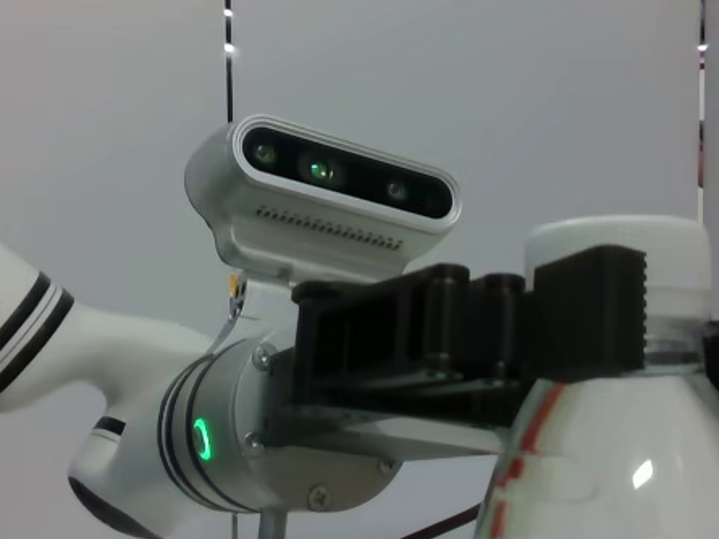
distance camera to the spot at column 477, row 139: 82.0 centimetres
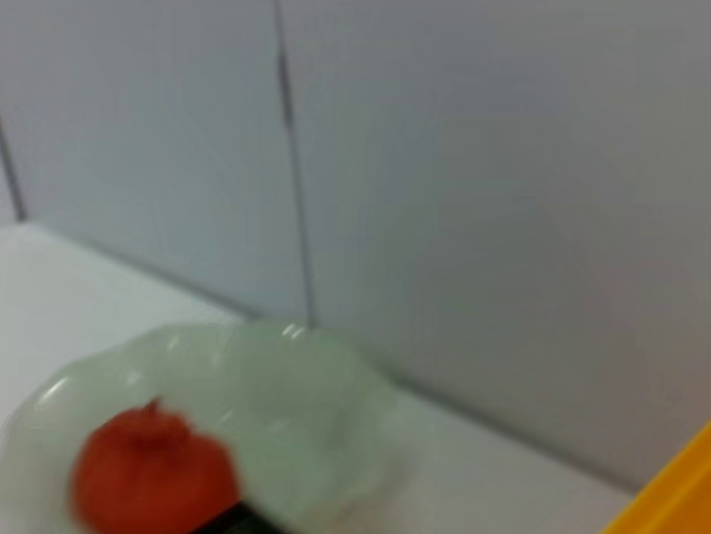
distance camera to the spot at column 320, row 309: 67.4 centimetres
